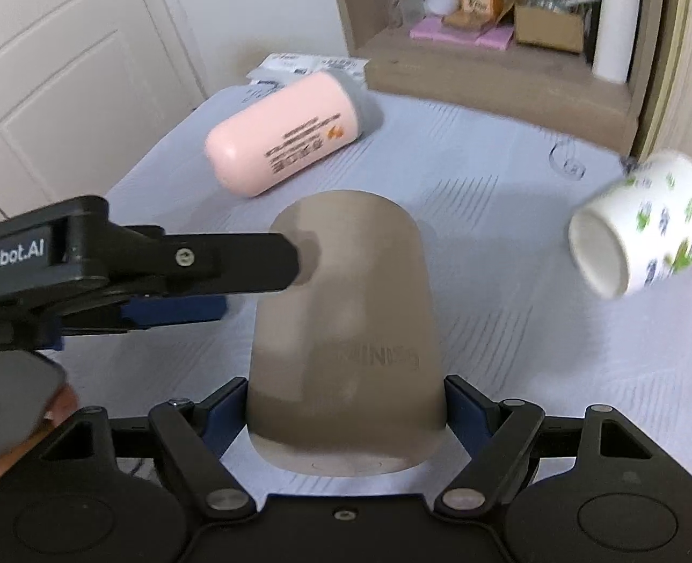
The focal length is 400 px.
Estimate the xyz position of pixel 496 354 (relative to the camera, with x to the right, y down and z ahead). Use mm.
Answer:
(74, 35, 183)

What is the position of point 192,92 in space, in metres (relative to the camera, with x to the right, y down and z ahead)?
(-0.568, -0.705, 1.288)

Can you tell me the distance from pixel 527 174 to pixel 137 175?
344 millimetres

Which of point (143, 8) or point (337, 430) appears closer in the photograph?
point (337, 430)

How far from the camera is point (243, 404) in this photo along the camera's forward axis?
0.399 feet

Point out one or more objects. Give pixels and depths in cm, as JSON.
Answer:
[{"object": "taupe cup", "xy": [349, 329], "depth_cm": 11.8}, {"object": "white floral mug", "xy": [655, 221], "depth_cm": 14.9}, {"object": "pink bottle", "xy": [290, 134], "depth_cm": 25.2}, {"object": "pale bedspread", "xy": [536, 254], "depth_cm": 21.1}]

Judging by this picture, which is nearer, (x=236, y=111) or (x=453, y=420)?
(x=453, y=420)

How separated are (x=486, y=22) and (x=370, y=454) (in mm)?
702

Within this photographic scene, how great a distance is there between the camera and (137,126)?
1154 millimetres

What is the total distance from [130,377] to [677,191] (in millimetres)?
325

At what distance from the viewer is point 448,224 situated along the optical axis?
0.235m

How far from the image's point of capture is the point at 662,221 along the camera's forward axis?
5.85 inches

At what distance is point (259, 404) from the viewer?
4.65 inches

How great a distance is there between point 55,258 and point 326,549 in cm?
8.2

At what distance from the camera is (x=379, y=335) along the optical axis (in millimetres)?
119

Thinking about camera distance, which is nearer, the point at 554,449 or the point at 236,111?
the point at 554,449

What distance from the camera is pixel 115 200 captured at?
0.326m

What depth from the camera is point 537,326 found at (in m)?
0.187
